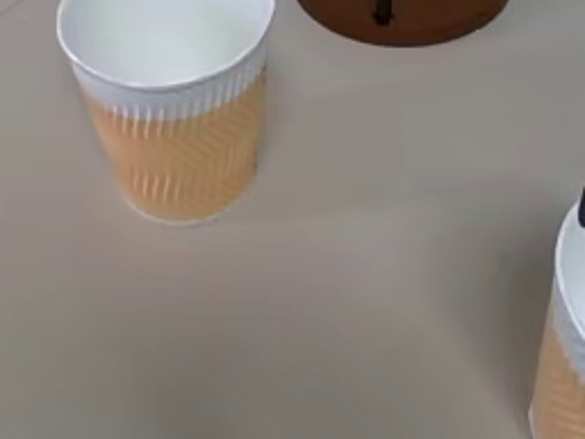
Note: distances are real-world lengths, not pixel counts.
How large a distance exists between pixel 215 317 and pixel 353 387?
5.4cm

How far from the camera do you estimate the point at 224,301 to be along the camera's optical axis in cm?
32.6

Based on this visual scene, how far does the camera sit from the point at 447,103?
0.380m

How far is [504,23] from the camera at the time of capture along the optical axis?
1.331 ft

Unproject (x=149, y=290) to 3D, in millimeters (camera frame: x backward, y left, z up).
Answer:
(-329, 53, -26)

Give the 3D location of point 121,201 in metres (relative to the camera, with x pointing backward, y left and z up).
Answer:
(-0.351, 0.067, 0.007)

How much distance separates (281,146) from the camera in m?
0.367

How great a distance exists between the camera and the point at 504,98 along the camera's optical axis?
380 millimetres

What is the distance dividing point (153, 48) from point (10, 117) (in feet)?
0.312

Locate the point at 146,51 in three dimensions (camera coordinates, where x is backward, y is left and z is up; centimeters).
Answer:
(-31.9, 5.3, 6.1)

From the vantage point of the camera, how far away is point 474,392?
0.997 feet

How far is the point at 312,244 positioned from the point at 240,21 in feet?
0.290

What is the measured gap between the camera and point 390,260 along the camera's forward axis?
1.099ft

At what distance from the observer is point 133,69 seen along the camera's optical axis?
1.038ft

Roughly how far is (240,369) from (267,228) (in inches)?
2.33

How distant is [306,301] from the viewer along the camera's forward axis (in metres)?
0.326
